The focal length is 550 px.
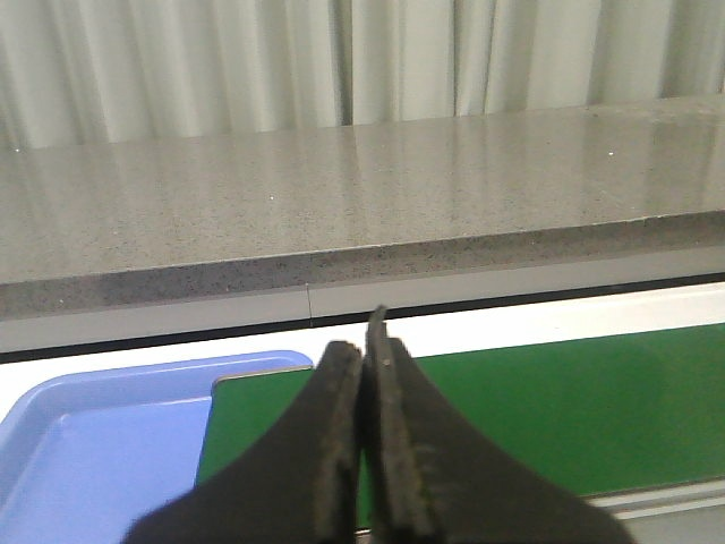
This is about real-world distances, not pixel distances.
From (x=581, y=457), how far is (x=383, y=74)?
972mm

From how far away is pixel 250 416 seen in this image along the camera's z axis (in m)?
0.398

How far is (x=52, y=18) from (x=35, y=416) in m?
0.881

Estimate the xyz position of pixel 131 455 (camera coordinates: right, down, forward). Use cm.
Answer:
(-19.0, 17.1, 45.9)

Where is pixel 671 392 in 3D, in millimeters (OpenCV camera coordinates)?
(215, 102, 391)

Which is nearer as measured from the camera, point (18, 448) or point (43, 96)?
point (18, 448)

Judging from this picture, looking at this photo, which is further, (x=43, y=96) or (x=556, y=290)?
(x=43, y=96)

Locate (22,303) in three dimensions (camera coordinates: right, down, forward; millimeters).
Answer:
(-351, 58, 576)

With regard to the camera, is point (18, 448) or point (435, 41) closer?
point (18, 448)

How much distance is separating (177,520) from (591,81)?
1.324 m

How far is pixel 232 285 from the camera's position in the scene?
597mm

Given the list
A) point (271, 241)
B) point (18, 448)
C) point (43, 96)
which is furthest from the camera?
point (43, 96)

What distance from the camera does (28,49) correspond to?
1063 millimetres

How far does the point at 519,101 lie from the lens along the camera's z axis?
1.246 metres

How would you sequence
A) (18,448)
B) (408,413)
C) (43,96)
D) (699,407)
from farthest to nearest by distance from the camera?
(43,96), (18,448), (699,407), (408,413)

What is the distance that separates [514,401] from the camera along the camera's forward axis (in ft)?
1.294

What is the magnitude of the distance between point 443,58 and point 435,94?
2.91 inches

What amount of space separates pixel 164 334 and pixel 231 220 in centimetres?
16.1

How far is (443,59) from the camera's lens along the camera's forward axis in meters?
1.147

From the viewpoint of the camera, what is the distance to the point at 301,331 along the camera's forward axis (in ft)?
2.066

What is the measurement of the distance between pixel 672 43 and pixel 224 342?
1139 millimetres

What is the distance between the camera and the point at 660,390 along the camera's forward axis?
0.394 metres

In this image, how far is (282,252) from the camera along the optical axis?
23.45 inches
